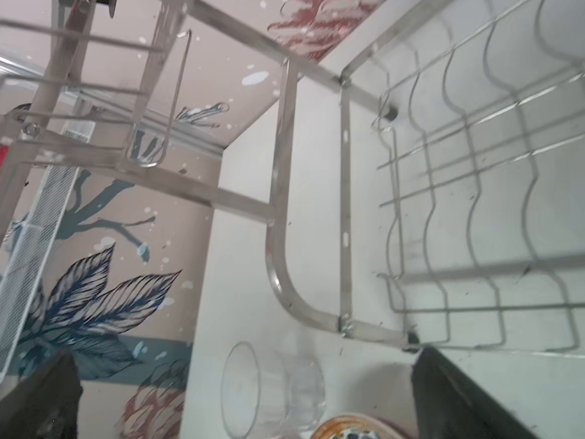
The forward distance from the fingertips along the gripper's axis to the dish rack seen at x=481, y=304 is 12 cm.
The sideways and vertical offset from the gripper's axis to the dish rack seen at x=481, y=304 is 18 cm to the right and 11 cm down.
